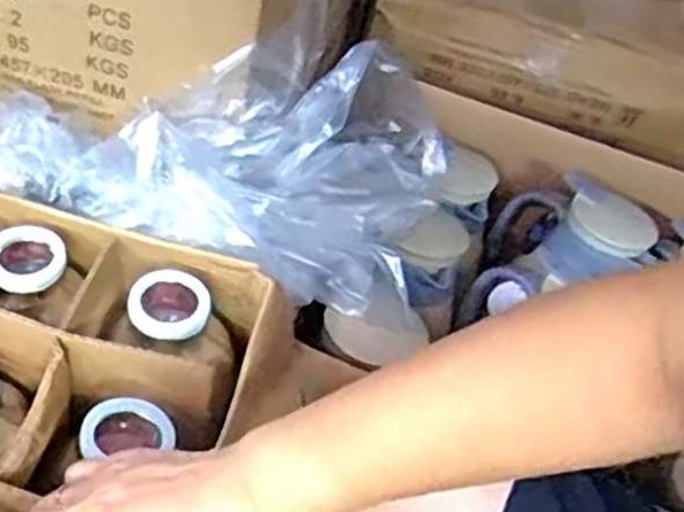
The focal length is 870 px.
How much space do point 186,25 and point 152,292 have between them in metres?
0.204

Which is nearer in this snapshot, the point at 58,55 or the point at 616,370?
the point at 616,370

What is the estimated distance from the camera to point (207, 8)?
0.630m

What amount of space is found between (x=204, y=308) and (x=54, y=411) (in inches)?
5.00

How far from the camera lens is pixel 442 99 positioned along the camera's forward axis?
0.992 metres

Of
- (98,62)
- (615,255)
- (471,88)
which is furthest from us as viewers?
(471,88)

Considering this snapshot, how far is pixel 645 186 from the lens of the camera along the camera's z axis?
0.991m

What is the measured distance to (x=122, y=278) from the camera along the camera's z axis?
65.0cm

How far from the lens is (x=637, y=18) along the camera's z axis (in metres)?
1.197

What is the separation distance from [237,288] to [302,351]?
0.225 ft

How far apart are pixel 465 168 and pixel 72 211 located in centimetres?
47.0

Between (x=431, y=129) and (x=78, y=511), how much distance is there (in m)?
0.471

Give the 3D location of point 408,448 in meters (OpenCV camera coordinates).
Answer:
(0.027, 0.085, 0.401)

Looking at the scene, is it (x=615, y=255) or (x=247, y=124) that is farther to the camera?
(x=615, y=255)

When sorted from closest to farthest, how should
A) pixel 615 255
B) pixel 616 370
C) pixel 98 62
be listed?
1. pixel 616 370
2. pixel 98 62
3. pixel 615 255

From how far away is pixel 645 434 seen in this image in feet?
1.300

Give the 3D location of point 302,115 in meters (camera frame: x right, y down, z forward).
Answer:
(-0.032, -0.110, 0.678)

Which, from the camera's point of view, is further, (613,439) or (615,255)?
(615,255)

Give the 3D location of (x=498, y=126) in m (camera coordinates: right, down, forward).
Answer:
(0.166, -0.143, 1.001)

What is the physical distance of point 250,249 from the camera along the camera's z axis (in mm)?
624

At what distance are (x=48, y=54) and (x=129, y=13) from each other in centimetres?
8.8

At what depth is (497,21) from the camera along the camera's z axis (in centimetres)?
113.4

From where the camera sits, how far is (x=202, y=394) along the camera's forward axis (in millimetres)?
581
